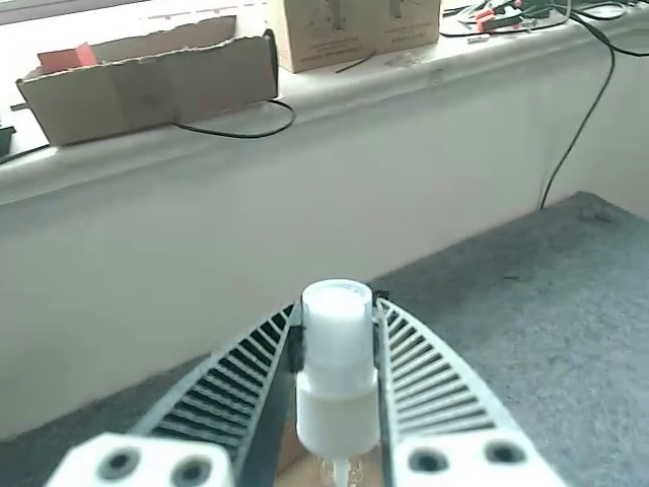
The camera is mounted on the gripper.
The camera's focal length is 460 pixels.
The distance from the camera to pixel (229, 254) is 0.485m.
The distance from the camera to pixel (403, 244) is 0.605m.
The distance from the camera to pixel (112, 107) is 0.351m.
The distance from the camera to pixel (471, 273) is 0.594m.
